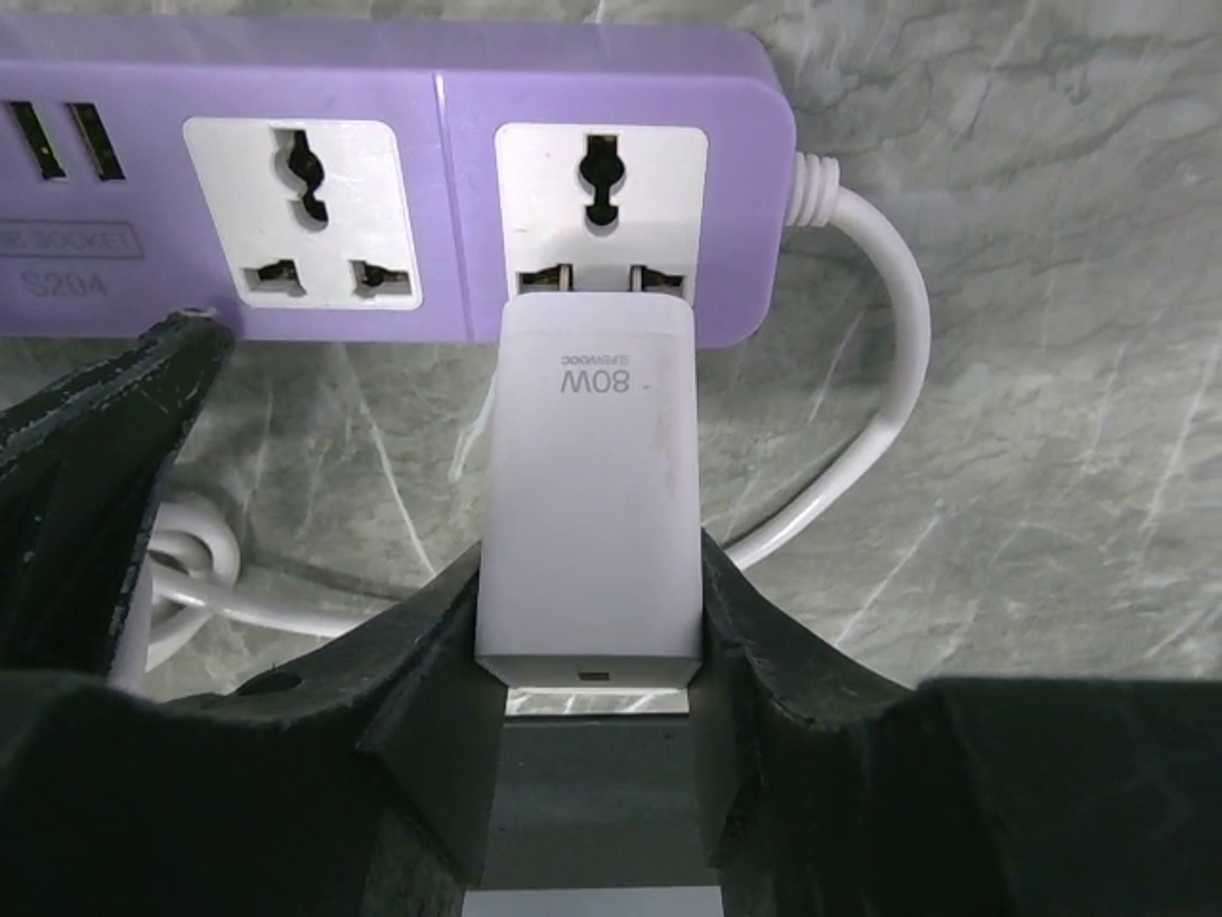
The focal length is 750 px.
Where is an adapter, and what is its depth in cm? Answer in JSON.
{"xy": [592, 593], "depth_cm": 10.3}
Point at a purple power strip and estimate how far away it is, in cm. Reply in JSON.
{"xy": [100, 256], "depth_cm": 13.1}
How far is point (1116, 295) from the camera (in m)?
0.17
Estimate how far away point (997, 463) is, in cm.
19.7
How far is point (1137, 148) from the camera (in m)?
0.15
